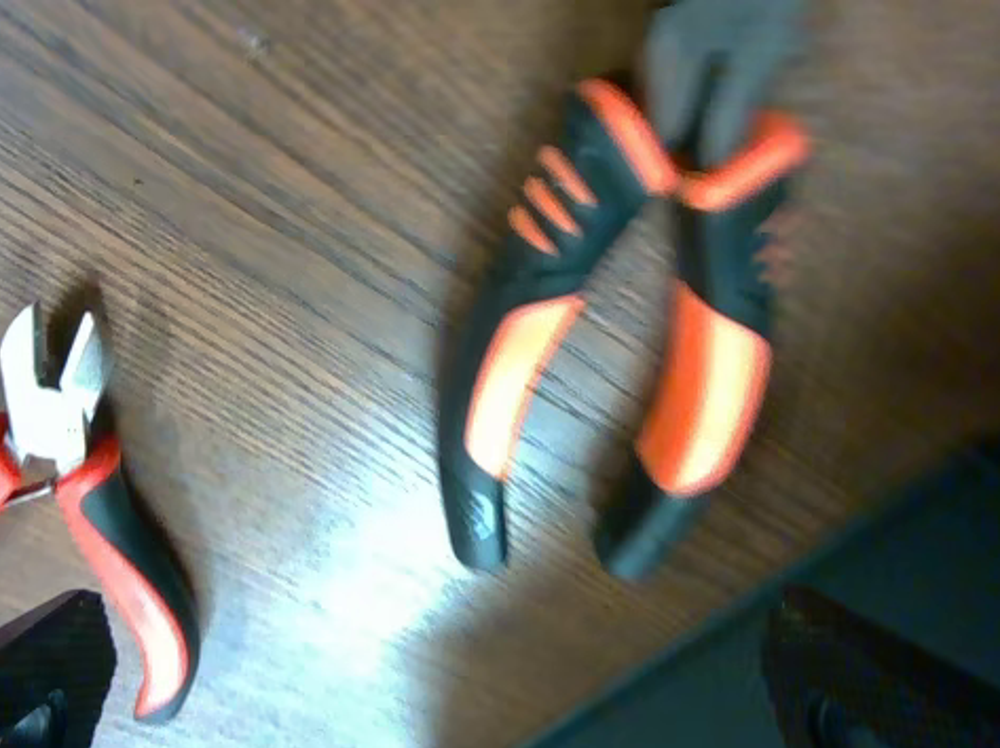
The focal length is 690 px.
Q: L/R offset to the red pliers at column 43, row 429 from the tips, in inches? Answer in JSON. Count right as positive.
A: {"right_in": -2.7}
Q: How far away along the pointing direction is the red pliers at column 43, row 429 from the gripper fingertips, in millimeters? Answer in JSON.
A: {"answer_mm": 34}
